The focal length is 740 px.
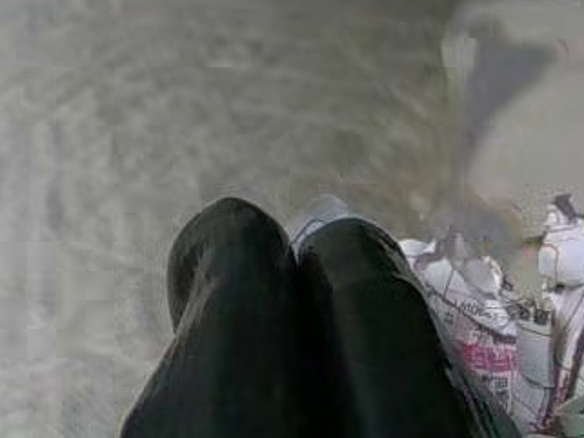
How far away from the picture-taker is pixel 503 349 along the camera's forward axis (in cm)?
12.4

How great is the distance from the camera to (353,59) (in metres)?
0.917

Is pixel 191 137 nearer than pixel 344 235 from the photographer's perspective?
No

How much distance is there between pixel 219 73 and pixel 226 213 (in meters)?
0.835

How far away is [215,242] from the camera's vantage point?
85 millimetres

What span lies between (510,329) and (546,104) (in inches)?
17.84

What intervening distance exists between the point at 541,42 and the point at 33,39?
69.5 centimetres

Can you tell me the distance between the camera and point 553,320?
123 millimetres

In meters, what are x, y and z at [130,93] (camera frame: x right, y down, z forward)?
(-0.196, -0.151, 0.878)

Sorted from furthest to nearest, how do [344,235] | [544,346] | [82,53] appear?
[82,53] > [544,346] > [344,235]

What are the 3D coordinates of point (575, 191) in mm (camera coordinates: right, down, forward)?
(174, -17, 473)

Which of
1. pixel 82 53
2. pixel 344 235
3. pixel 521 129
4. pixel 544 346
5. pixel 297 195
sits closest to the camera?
pixel 344 235

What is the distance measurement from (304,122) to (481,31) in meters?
0.203

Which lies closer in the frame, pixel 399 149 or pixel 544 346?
pixel 544 346

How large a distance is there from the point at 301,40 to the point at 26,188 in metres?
0.416

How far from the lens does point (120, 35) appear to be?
1.003 meters

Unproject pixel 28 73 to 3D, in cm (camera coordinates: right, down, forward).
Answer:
(-34.1, -18.7, 92.8)

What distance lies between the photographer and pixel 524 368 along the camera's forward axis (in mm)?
120

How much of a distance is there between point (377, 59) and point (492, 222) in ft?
1.516

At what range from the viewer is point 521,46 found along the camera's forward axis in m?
0.645

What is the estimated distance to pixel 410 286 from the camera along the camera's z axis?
78 millimetres

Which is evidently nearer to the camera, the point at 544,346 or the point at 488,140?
the point at 544,346

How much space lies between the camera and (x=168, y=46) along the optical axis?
970 mm
